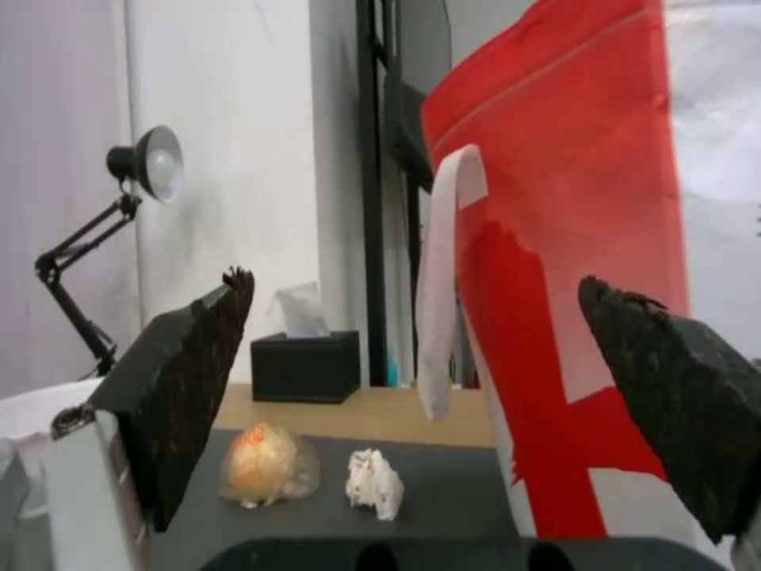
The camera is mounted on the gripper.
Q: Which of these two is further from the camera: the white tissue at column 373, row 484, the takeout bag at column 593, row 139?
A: The white tissue.
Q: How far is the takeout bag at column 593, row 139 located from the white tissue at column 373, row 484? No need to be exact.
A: 34 cm.
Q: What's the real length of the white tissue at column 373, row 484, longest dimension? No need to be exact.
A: 6 cm.
